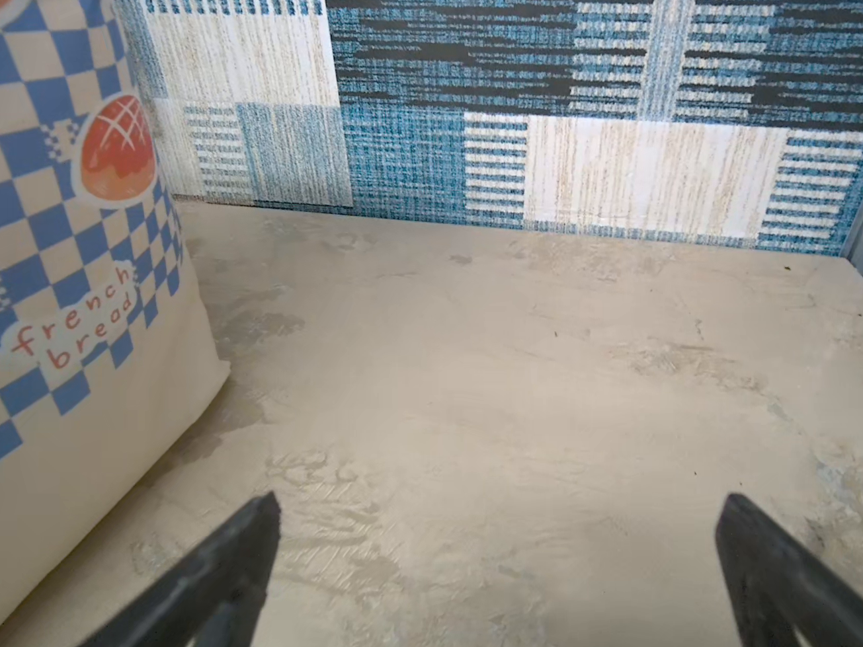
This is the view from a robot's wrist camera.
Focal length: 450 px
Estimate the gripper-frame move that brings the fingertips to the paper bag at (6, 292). left 149 mm, then up 21 mm, then forward 60 mm
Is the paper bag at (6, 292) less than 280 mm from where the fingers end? yes
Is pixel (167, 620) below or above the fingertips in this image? below
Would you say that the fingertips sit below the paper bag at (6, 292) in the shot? yes
